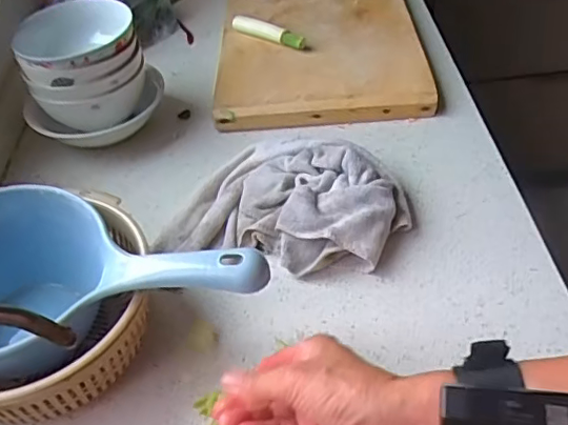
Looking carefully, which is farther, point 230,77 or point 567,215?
point 567,215

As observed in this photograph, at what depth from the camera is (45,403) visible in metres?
0.435

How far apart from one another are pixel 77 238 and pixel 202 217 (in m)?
0.126

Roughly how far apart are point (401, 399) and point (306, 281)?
228mm

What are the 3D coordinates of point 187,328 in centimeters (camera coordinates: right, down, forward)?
(-8.5, 10.3, 51.9)

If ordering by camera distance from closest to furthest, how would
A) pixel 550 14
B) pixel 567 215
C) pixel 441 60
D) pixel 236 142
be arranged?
pixel 236 142 < pixel 441 60 < pixel 550 14 < pixel 567 215

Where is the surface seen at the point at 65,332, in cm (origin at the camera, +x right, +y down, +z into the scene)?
(-10.9, 6.0, 29.3)

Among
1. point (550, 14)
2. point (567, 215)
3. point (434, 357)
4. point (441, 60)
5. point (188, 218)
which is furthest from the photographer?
point (567, 215)

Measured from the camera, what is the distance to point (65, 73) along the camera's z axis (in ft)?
2.032

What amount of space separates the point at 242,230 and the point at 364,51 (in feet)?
1.111

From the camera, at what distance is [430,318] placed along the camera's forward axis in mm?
519

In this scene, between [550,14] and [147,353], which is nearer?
[147,353]

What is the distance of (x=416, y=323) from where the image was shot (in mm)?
515

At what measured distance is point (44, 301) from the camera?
21.75 inches

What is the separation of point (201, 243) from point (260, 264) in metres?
0.171

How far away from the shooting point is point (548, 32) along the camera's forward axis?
51.58 inches

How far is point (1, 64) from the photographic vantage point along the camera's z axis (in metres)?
0.727

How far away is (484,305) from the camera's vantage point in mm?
527

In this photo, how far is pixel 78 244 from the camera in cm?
54.5

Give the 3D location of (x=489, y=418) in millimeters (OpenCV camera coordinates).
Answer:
(98, 98, 280)

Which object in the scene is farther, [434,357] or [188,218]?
[188,218]

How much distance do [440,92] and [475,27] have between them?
25.79 inches

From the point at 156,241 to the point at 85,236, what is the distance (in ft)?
0.251
